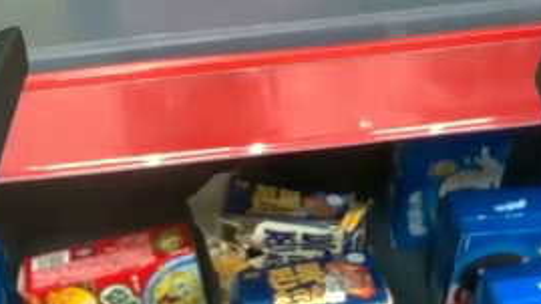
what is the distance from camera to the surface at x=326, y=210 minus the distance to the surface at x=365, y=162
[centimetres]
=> -8.8 cm
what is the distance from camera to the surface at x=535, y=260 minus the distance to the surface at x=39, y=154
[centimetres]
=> 26.5 cm
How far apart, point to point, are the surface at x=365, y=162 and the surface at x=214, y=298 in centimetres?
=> 18.8 cm
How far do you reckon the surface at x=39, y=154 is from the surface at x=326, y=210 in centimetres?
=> 30.7 cm
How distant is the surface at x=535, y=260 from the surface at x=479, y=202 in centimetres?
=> 6.2 cm
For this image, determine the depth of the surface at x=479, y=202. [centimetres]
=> 55.4 cm
